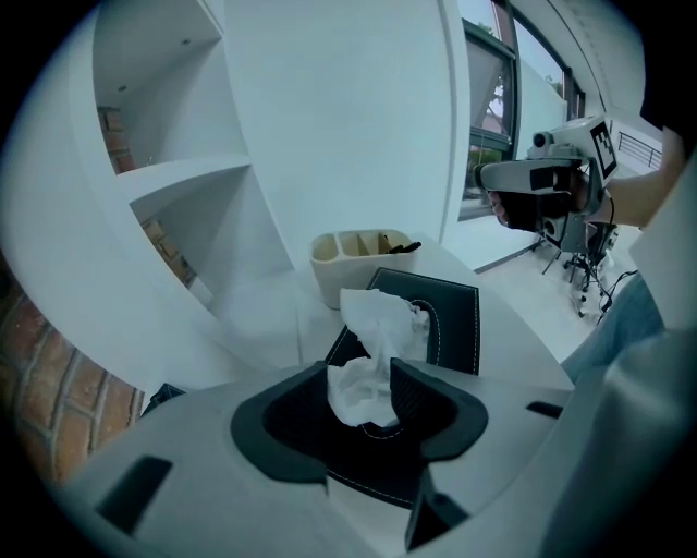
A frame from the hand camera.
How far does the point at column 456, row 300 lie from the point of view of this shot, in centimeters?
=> About 15.0 cm.
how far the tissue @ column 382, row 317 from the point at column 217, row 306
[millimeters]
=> About 368 mm.
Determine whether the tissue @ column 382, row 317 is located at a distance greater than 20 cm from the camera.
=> No.
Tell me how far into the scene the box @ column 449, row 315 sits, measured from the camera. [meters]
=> About 0.142 m.
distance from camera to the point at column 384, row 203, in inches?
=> About 25.4 in.
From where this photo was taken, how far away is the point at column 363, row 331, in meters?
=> About 0.121 m.
